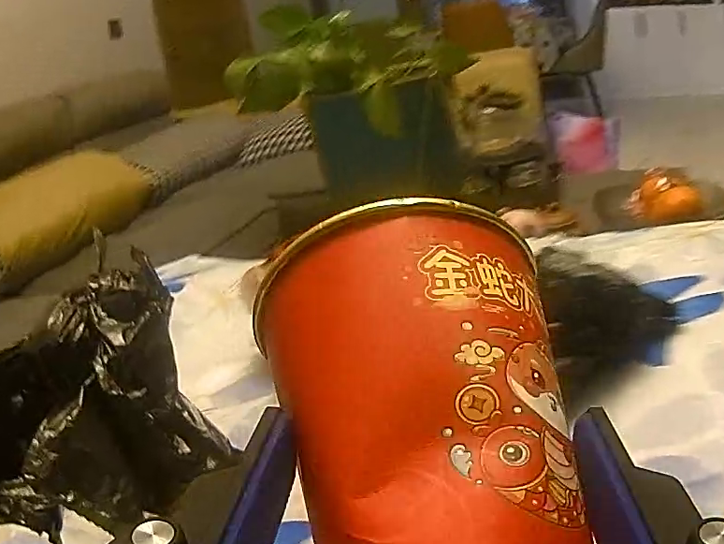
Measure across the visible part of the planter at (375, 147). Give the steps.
Actual size ≈ 15.7 cm
Edges: (320, 156), (454, 135)
Apparent size = √((454 - 320)² + (156 - 135)²) = 136 px
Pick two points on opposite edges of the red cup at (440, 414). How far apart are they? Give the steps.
Actual size ≈ 5.2 cm
Edges: (297, 446), (558, 389)
Apparent size = √((558 - 297)² + (446 - 389)²) = 267 px
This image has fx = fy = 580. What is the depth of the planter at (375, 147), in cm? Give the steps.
Distance = focal length × actual size / apparent size = 580 × 15.7 / 136 = 67.0 cm
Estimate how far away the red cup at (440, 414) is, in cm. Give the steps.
Distance = focal length × actual size / apparent size = 580 × 5.2 / 267 = 11.3 cm
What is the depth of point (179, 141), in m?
1.946
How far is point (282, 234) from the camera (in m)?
1.672
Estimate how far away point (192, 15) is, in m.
2.778
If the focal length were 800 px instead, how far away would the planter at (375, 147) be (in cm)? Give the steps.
Distance = focal length × actual size / apparent size = 800 × 15.7 / 136 = 92.4 cm
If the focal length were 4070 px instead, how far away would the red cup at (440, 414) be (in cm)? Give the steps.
Distance = focal length × actual size / apparent size = 4070 × 5.2 / 267 = 79.3 cm
